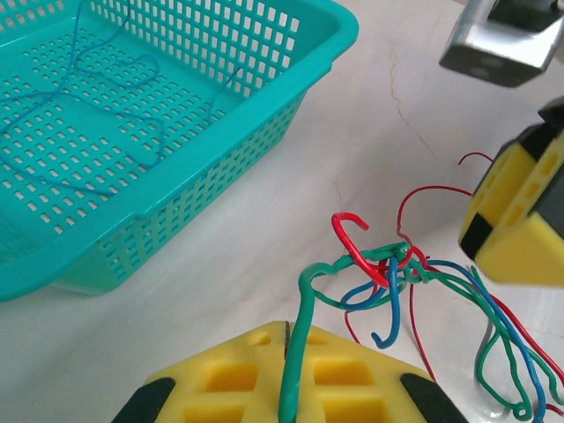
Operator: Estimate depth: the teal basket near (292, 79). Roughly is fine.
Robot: approximately 18 cm
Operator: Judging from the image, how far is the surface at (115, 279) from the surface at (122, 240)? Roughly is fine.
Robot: approximately 5 cm
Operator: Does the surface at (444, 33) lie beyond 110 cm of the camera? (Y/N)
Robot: N
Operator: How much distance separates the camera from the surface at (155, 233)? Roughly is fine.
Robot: approximately 20 cm
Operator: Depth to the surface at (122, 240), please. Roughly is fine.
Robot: approximately 16 cm
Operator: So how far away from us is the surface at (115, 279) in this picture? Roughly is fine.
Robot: approximately 20 cm
